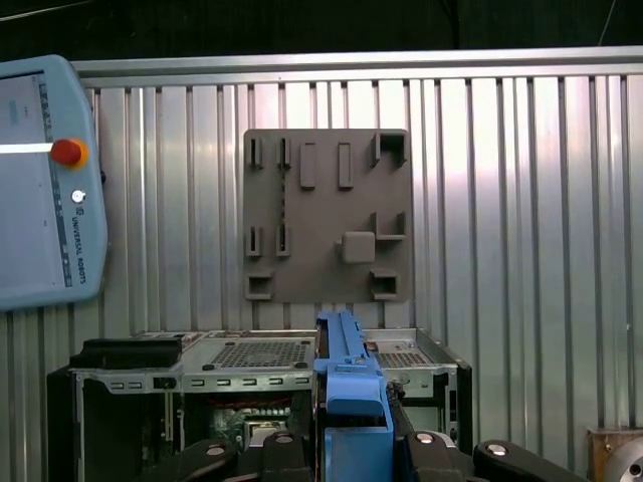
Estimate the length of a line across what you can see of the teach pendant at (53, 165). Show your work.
Physical span ≈ 29.4 cm
Edge pixels: (53, 55), (53, 303)
Span in pixels = 303 − 55 = 248 px
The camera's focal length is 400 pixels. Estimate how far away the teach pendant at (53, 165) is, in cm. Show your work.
Distance = focal length × physical span ÷ span in pixels = 400 × 29.4 ÷ 248 = 47.4 cm
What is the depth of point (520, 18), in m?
1.329
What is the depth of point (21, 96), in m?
0.468
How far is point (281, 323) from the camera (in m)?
0.503
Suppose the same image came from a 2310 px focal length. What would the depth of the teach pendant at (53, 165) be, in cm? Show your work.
Distance = focal length × physical span ÷ span in pixels = 2310 × 29.4 ÷ 248 = 273.8 cm
